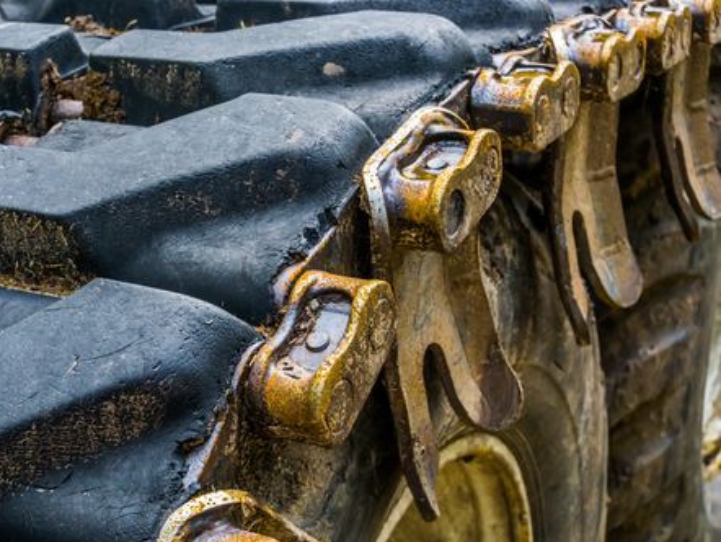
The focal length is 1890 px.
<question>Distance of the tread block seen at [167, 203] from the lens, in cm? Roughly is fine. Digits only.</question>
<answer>135</answer>
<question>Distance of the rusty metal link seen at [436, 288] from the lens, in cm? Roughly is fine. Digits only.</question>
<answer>149</answer>
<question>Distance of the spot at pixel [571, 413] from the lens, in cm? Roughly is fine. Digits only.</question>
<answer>189</answer>
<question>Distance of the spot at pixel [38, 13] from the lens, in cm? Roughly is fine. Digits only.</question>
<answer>190</answer>
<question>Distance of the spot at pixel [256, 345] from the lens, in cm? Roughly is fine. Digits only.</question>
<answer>126</answer>
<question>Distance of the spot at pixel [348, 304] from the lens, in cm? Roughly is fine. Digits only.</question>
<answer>126</answer>
